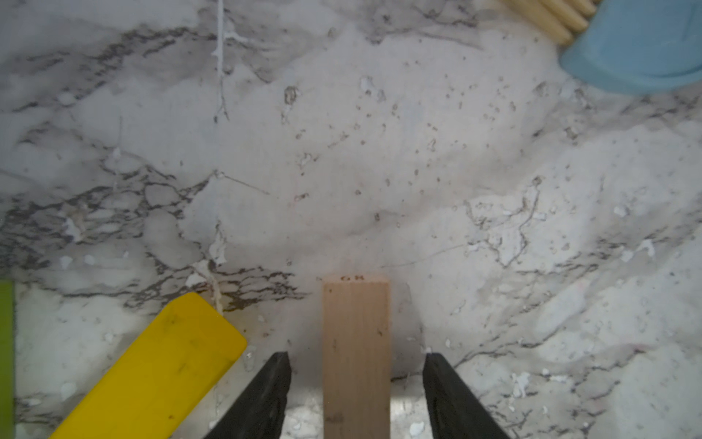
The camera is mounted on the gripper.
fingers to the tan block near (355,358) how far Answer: 1.3 cm.
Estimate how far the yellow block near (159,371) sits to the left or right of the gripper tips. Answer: 6.6 cm left.
